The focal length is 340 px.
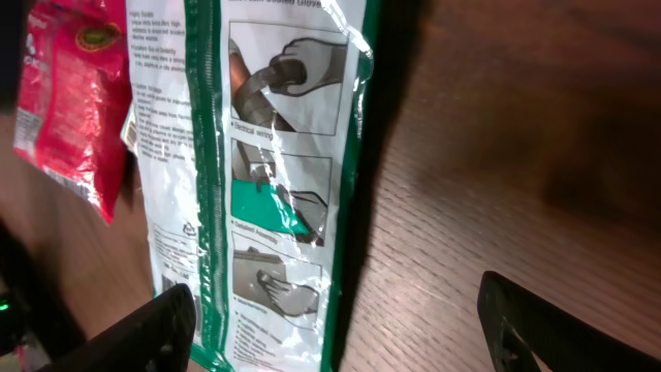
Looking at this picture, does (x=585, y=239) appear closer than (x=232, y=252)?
Yes

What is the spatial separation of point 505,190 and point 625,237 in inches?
1.48

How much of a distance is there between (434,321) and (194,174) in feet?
0.432

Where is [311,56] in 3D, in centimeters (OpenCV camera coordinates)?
(-0.6, -4.7, 12.3)

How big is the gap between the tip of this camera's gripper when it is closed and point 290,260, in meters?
0.059

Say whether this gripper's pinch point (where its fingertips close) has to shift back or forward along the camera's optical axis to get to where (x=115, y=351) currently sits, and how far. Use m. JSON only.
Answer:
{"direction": "back", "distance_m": 0.036}

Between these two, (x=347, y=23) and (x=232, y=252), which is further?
(x=232, y=252)

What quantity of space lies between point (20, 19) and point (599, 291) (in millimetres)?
510

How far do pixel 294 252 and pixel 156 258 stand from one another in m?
0.109

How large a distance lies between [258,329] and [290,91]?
4.94 inches

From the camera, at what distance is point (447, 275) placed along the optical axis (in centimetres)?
14.0

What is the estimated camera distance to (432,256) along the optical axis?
142 millimetres

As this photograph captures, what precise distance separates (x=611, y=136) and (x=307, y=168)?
0.343 ft

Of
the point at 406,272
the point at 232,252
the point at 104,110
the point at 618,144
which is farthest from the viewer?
the point at 104,110

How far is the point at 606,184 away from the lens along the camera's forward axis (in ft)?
0.356

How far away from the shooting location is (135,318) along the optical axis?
0.068m

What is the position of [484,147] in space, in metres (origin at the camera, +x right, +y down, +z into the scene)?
(0.060, -0.014, 0.126)

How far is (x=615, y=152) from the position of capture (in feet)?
0.349

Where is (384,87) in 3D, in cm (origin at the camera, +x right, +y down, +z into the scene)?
(2.5, -4.2, 14.5)

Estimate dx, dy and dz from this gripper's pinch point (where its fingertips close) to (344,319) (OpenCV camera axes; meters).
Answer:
(0.009, 0.034, 0.076)

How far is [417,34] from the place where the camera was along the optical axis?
135 mm

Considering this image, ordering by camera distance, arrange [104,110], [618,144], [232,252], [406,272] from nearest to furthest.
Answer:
[618,144], [406,272], [232,252], [104,110]

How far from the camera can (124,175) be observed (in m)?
0.267

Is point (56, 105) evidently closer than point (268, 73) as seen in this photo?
No

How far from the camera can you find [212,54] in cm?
14.0

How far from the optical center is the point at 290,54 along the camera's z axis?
0.125 m

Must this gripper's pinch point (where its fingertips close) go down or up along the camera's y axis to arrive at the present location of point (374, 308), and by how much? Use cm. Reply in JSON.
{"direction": "down", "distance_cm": 2.4}
